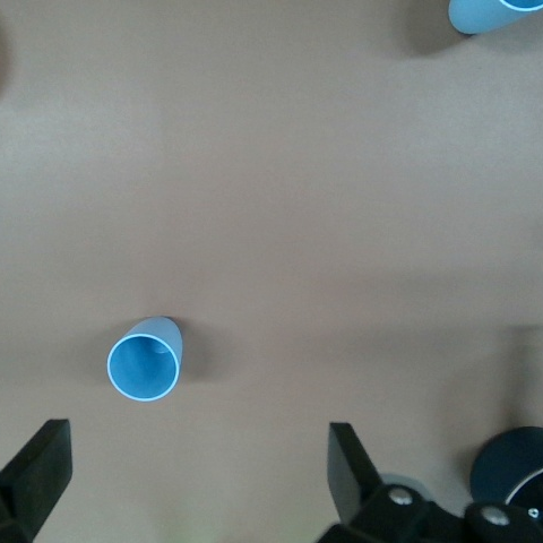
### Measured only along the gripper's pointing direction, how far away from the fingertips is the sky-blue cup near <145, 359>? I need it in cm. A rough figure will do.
38

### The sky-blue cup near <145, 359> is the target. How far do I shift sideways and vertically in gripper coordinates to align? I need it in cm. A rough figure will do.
left 9, down 9

